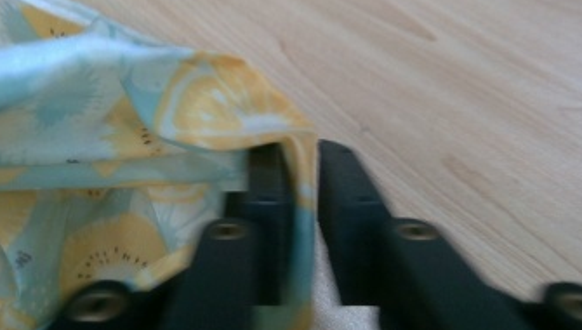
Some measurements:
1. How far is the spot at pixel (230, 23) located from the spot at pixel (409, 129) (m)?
roughly 0.096 metres
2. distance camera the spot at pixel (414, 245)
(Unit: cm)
roughly 6.8 centimetres
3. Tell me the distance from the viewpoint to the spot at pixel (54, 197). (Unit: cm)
roughly 11.7 centimetres
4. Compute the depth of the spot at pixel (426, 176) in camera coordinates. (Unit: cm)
roughly 15.7 centimetres
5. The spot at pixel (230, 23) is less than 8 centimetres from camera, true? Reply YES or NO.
NO
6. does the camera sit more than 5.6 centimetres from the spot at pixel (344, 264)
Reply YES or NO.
YES
